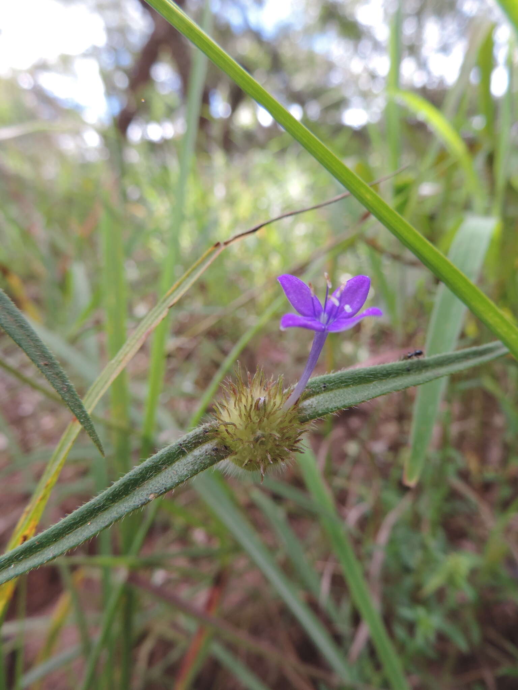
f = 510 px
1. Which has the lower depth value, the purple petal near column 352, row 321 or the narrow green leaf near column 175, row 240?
The purple petal
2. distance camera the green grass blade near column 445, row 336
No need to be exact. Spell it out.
Eleven centimetres
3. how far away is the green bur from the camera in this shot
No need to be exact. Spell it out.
Seven centimetres
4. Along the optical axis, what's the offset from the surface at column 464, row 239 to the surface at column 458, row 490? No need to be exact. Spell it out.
Six centimetres
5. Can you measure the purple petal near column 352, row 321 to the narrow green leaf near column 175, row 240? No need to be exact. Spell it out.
Ten centimetres
